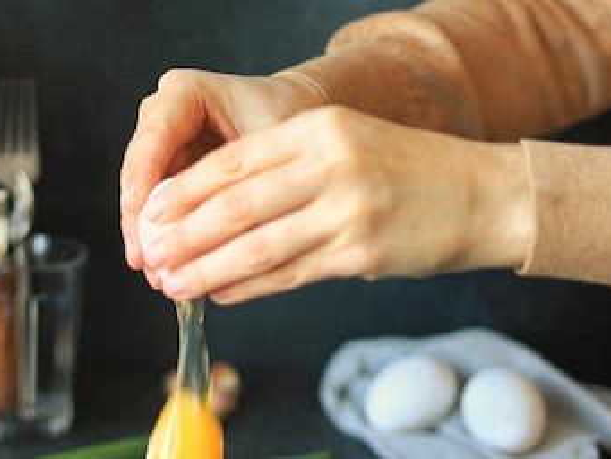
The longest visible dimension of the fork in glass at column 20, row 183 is 21 cm.
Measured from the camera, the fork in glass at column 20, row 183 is 136 cm away.
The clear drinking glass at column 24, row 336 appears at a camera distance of 134 cm.
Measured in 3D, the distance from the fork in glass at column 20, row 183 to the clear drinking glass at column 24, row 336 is 10 cm.
